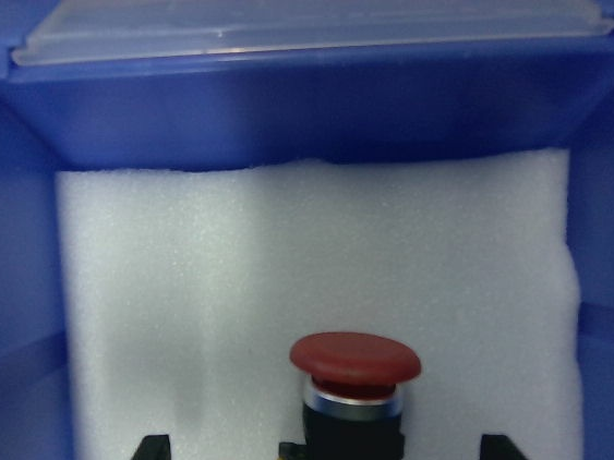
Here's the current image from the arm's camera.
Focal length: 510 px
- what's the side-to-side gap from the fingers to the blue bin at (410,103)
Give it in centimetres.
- 2.3 cm to the right
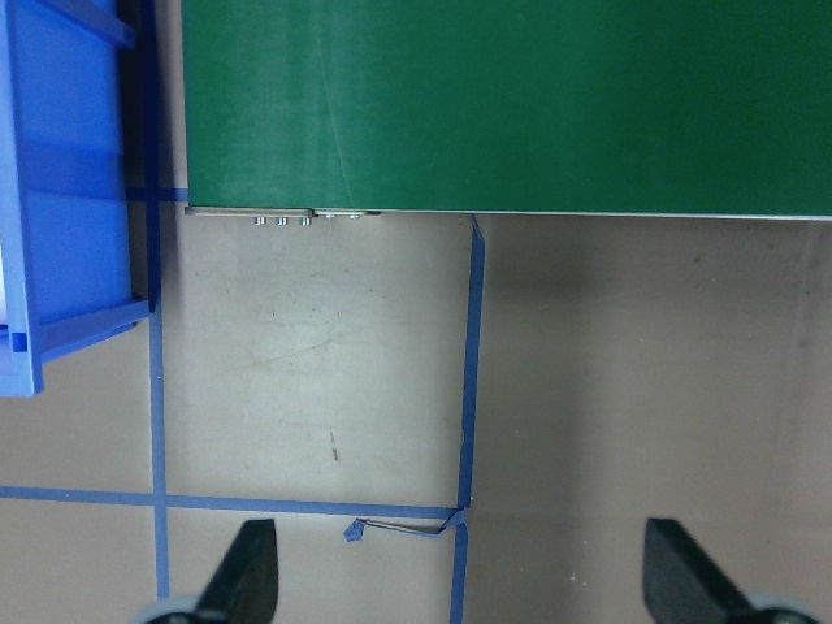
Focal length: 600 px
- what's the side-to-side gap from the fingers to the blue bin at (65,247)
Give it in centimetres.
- 22.7 cm to the left
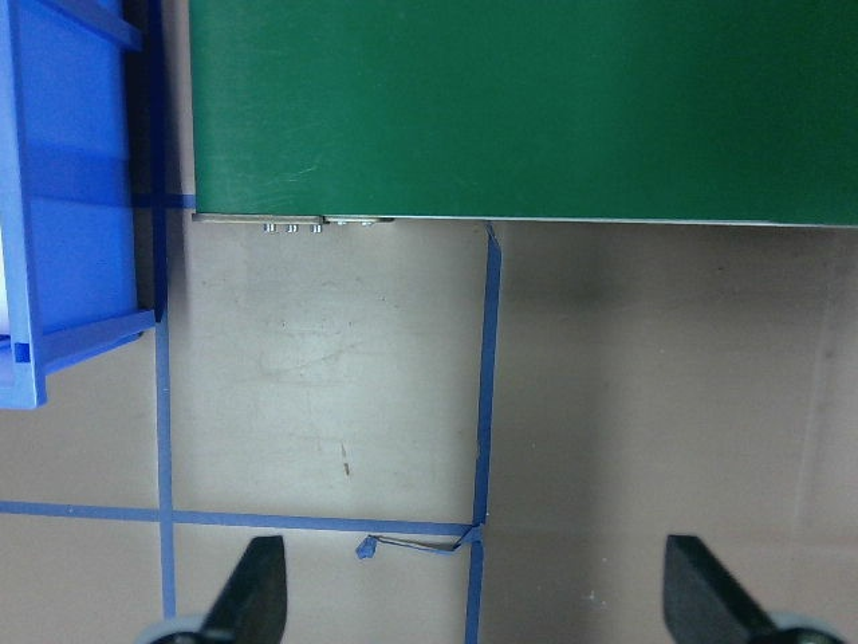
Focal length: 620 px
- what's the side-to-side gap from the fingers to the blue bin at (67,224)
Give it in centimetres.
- 22.6 cm to the left
